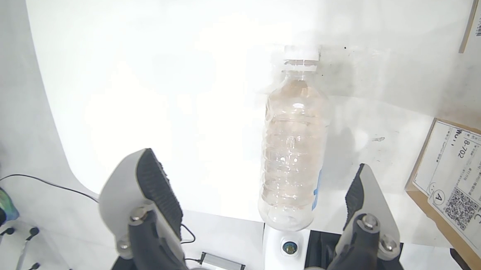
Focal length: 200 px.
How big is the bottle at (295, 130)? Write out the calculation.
Real span ≈ 17.3 cm
Edges: (286, 230), (304, 48)
Apparent span = √((304 − 286)² + (230 − 48)²) = 183 px
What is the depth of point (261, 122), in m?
0.229
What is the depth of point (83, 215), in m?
1.262
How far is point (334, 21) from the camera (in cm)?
17.9
